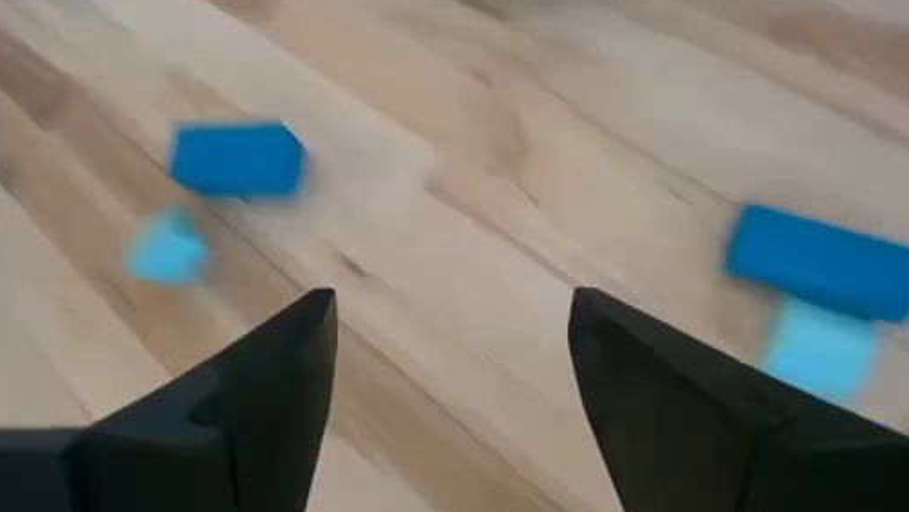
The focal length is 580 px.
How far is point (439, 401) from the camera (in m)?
0.264
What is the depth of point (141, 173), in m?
0.348
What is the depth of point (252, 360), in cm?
7.4
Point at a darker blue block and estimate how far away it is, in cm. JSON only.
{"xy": [856, 273], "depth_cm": 22.1}
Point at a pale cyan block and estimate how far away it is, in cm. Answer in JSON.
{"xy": [823, 340], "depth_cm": 23.3}
